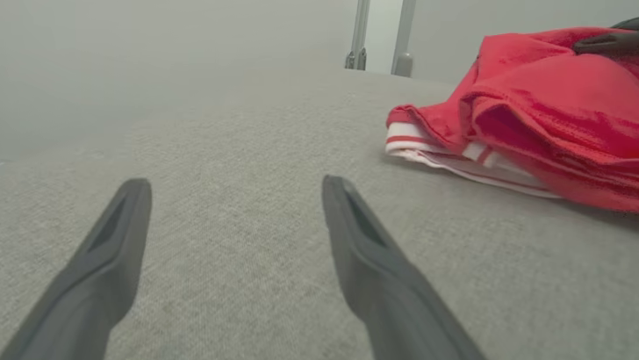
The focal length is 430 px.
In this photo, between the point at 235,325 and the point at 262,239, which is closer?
the point at 235,325

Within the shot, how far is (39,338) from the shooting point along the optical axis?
58 millimetres

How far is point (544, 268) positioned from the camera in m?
0.19

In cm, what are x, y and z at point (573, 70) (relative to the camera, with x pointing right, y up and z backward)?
(14.4, 6.3, -26.6)

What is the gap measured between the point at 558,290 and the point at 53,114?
1.870 ft

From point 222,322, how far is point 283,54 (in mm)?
830

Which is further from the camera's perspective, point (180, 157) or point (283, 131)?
point (283, 131)

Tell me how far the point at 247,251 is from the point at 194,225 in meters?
0.03

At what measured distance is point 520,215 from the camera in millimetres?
227

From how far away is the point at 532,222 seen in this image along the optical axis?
8.73 inches

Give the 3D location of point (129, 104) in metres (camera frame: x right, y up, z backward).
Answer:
(-0.288, 0.115, -0.616)

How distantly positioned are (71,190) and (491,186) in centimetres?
22.5

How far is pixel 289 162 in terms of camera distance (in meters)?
0.25

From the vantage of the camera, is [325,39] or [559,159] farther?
[325,39]

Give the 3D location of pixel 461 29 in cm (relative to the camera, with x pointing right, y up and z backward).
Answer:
(31.9, 34.5, -102.4)

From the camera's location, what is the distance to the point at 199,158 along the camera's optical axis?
0.822 ft

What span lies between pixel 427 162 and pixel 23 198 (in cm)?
22.2

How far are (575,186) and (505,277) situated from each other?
8.4 cm

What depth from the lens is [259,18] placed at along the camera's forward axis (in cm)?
80.2

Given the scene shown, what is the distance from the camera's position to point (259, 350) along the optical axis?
0.437ft

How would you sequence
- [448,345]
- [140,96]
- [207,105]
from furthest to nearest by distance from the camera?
[140,96] → [207,105] → [448,345]

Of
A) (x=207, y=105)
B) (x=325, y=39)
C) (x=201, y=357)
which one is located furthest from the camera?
(x=325, y=39)

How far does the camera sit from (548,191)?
245 millimetres
